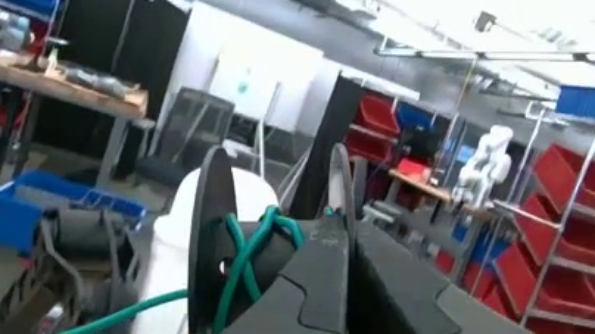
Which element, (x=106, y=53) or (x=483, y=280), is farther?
(x=106, y=53)

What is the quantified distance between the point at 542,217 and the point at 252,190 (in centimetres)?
185.2

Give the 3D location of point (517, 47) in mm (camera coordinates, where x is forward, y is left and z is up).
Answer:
(4930, -2323, 1259)

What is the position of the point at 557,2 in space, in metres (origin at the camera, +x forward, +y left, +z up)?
(4.193, -2.346, 1.489)

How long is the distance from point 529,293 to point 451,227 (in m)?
1.018

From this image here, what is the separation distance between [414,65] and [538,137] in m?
2.447

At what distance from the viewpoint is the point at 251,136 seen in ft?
16.134

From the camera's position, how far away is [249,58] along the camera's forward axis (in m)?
4.735

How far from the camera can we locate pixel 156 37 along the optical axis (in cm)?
392.4

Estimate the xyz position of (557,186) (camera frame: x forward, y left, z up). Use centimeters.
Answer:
(276.5, -153.1, -11.2)

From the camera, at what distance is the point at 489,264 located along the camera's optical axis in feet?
10.364

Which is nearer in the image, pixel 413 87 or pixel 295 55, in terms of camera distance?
pixel 295 55

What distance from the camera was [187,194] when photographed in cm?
187.3

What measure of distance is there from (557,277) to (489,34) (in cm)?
314.1

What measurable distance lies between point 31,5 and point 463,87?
14.481 ft

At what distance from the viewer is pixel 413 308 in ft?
0.218

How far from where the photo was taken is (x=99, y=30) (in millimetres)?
3845

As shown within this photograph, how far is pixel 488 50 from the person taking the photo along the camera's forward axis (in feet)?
16.814

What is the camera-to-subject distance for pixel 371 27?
17.410ft

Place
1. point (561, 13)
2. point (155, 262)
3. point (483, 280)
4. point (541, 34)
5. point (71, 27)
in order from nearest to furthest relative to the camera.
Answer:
point (155, 262) < point (483, 280) < point (71, 27) < point (561, 13) < point (541, 34)

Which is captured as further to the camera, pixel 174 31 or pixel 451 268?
pixel 174 31

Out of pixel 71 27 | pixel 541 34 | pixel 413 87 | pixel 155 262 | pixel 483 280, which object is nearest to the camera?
pixel 155 262

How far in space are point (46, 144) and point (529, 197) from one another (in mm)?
3249
